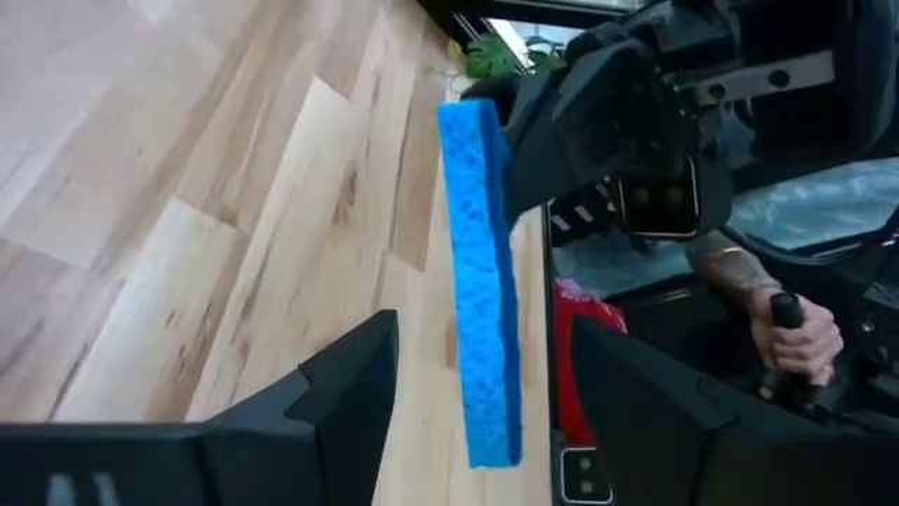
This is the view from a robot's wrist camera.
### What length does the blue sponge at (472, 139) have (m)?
0.101 meters

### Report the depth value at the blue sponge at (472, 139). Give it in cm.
12.7 centimeters

